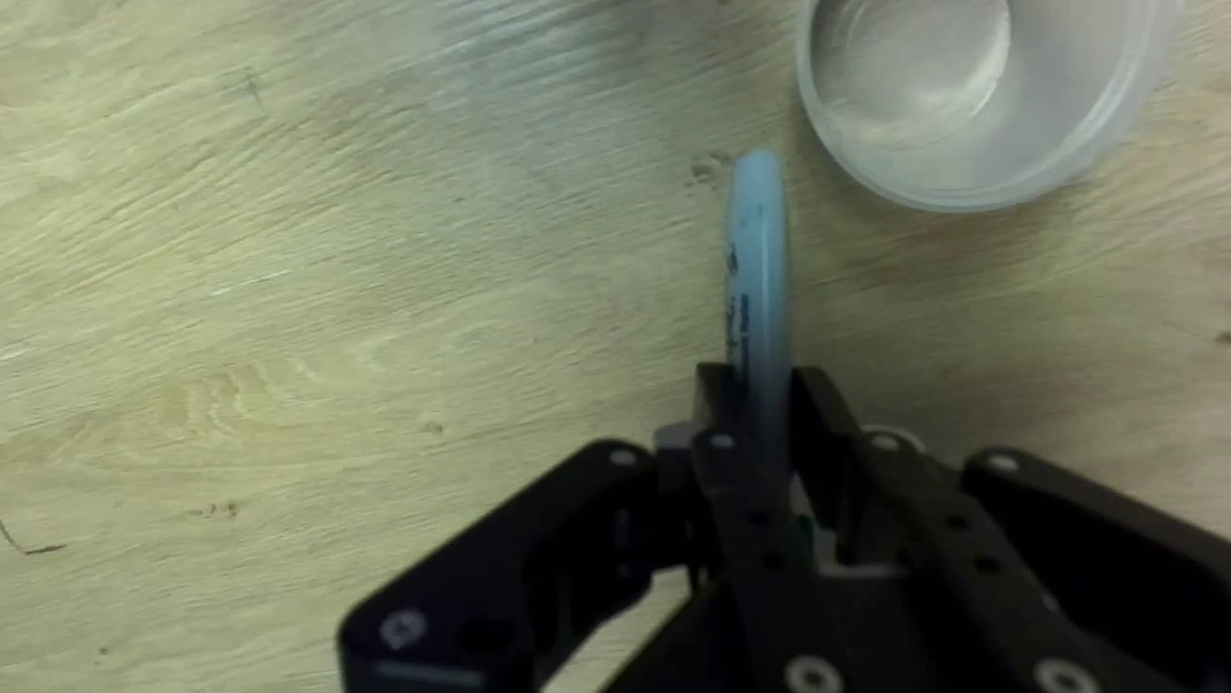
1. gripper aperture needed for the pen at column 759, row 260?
0.6 inches.
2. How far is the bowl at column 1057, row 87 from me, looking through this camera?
10.4 inches.
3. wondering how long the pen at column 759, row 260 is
2.6 inches.
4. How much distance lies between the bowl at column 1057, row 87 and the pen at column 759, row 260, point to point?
7.3 inches.
